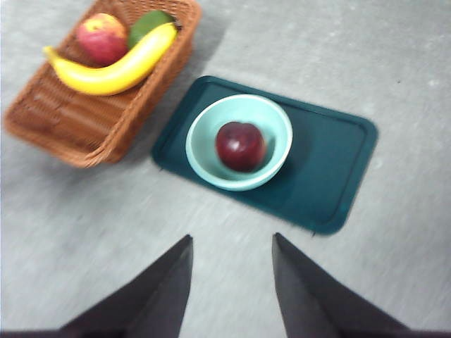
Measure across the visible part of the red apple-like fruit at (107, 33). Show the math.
Actual size ≈ 6.8 cm
Opposite edges: (86, 53), (120, 23)
Apparent size = sqrt((120 - 86)^2 + (53 - 23)^2) = 45 px
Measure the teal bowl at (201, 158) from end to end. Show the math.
Actual size ≈ 12.2 cm
Opposite edges: (214, 185), (264, 97)
Apparent size = sqrt((264 - 214)^2 + (185 - 97)^2) = 101 px
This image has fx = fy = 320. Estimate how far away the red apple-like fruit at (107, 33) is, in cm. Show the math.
Distance from the camera = focal length * actual size / apparent size = 320 * 6.8 / 45 = 48.4 cm
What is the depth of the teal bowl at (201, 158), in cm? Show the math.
Distance from the camera = focal length * actual size / apparent size = 320 * 12.2 / 101 = 38.7 cm
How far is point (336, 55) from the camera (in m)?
0.457
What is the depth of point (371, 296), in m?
0.321
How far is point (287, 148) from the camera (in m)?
0.342
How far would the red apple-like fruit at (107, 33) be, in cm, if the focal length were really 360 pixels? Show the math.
Distance from the camera = focal length * actual size / apparent size = 360 * 6.8 / 45 = 54.4 cm
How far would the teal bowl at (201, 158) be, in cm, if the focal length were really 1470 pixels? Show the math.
Distance from the camera = focal length * actual size / apparent size = 1470 * 12.2 / 101 = 177.6 cm
